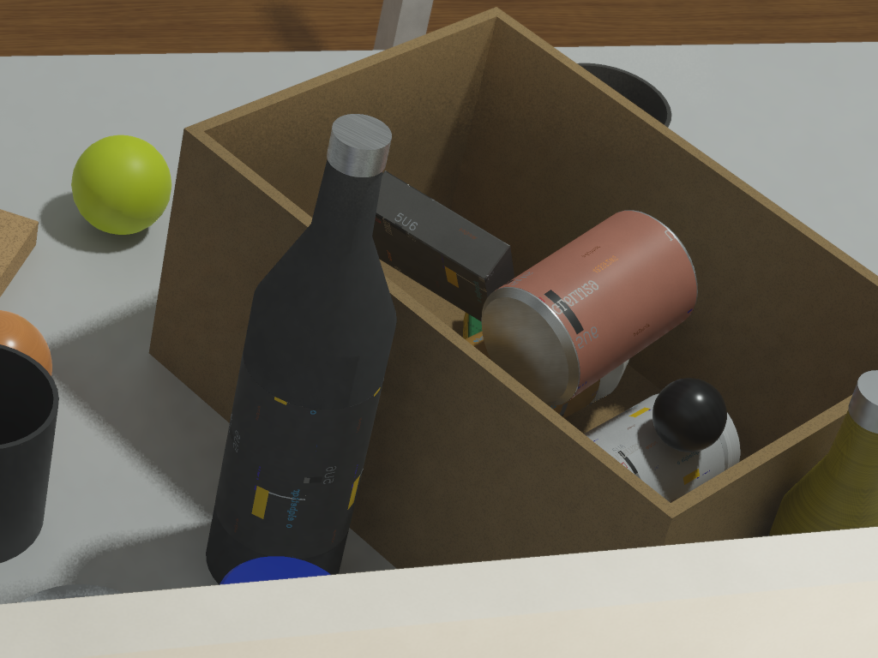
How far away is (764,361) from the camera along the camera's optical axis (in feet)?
5.24

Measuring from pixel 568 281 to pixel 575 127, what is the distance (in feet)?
0.68

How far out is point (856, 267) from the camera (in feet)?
4.99

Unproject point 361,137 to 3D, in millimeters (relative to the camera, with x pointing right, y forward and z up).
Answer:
(-38, 1299, 94)

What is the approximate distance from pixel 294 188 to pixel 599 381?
0.22 m

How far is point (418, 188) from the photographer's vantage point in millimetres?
1709

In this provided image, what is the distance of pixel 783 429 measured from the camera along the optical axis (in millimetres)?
1605

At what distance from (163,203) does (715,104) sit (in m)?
0.47

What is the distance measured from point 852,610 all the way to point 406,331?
0.71m

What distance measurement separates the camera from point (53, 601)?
661mm

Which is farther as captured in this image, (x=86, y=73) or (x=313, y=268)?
(x=86, y=73)

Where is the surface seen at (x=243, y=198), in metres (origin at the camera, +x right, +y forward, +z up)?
(-0.110, 1.486, 0.074)

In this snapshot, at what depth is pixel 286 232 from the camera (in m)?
1.47

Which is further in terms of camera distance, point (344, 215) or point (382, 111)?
point (382, 111)

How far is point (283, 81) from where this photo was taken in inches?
73.20

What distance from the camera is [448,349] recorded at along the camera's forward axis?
1404 millimetres

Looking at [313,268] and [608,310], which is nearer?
[313,268]

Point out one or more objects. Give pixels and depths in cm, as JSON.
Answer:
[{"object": "ball", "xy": [689, 415], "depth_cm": 149.5}, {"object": "can", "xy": [590, 306], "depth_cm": 145.6}]
